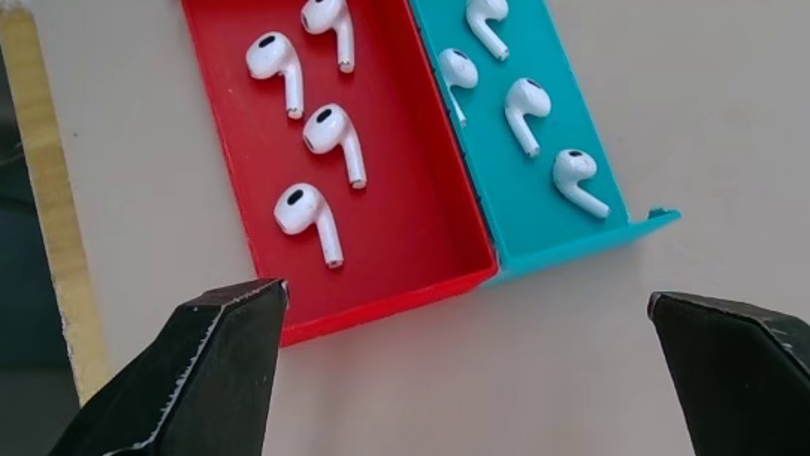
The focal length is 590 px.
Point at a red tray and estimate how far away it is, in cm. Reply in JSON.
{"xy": [416, 242], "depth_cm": 21.8}
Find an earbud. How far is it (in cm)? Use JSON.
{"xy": [326, 14], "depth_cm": 22.3}
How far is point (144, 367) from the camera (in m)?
0.07
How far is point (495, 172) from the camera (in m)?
0.24
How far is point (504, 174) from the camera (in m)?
0.24
